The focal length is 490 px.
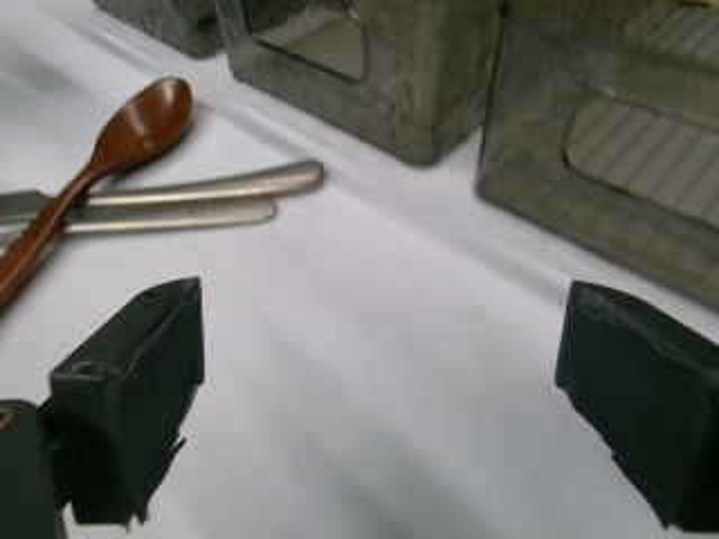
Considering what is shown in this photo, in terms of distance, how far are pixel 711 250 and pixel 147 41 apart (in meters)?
0.348

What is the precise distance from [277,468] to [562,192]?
136mm

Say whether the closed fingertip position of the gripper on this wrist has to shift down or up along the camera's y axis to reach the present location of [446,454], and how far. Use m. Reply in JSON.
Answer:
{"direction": "down", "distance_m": 0.047}

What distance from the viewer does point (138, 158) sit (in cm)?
22.9

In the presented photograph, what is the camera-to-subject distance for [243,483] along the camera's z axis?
0.137 m

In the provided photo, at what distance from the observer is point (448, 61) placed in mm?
194

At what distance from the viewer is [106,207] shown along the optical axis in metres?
0.212

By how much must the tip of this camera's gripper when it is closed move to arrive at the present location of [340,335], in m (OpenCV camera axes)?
(-0.009, 0.016, 0.057)

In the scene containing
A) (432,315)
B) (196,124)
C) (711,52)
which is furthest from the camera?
(711,52)

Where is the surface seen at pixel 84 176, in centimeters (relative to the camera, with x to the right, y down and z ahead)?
(-12.4, -4.2, 21.1)

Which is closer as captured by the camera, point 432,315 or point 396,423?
point 396,423

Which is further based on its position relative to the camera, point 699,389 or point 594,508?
point 594,508

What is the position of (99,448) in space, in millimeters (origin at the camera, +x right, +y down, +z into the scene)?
(-33, 23, 60)

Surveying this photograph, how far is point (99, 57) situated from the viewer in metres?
0.320

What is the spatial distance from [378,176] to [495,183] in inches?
2.07

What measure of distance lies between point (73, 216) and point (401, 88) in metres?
0.152

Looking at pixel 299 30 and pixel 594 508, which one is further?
pixel 299 30

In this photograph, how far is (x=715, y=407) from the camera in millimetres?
65

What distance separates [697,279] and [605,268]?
2.8 centimetres

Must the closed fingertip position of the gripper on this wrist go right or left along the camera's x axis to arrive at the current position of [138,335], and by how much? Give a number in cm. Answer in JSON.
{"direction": "left", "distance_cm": 3.5}

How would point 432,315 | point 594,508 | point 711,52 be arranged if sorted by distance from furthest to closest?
point 711,52 → point 432,315 → point 594,508

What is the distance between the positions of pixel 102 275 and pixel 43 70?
0.694ft

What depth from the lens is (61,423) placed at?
60 millimetres

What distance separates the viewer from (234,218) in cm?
20.6

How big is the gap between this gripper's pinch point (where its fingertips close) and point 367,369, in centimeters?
5.4

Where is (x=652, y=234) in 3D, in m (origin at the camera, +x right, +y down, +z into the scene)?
(0.097, -0.012, 0.167)

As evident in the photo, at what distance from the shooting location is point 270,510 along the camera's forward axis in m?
0.132
